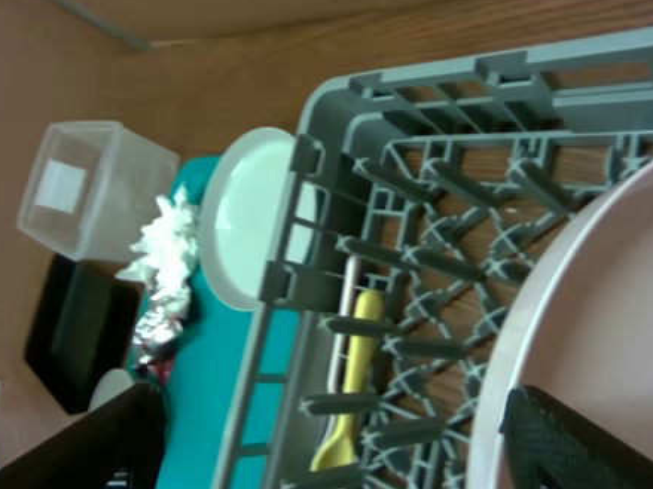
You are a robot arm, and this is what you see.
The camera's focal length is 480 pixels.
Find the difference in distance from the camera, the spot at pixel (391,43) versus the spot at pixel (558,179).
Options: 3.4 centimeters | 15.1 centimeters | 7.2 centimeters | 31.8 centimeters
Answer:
15.1 centimeters
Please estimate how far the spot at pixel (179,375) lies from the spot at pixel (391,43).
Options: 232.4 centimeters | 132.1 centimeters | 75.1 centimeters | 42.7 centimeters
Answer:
42.7 centimeters
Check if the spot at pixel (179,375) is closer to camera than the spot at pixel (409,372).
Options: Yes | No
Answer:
No
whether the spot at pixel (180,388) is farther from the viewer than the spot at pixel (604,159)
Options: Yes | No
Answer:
Yes
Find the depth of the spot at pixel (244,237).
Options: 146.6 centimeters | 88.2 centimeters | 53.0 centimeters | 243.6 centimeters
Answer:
53.0 centimeters
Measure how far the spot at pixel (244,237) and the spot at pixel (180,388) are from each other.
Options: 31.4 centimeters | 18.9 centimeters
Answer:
18.9 centimeters
